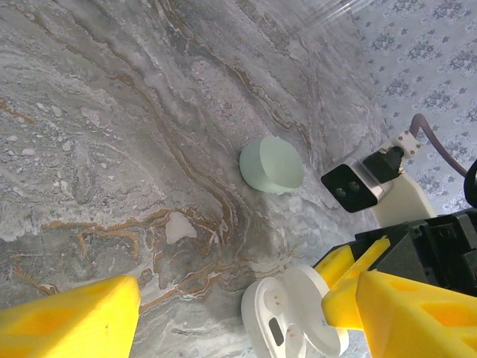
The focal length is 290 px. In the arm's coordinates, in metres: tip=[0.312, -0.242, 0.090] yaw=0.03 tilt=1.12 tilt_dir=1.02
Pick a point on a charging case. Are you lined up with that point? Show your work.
Charging case: at (282, 312)
Spot straight below the gripper: (128, 294)
Gap right in the picture ≈ 0.090 m
Gap up in the picture ≈ -0.009 m
Picture right, in the arm's axes = (cos(yaw), sin(yaw)) = (cos(0.03), sin(0.03)) = (1.000, 0.030)
Picture up, in the arm's axes = (-sin(yaw), cos(yaw)) = (-0.030, 1.000)
Move = gap right · picture right + gap up · picture up = 0.090 · (1.000, 0.030) + (-0.009) · (-0.030, 1.000) = (0.090, -0.006) m
Target = tip + move = (0.312, -0.242) + (0.090, -0.006) = (0.402, -0.248) m
Distance to move = √(0.090² + (-0.006)²) = 0.090 m
Lined up (within 0.02 m)? 0.090 ≥ 0.02, so no
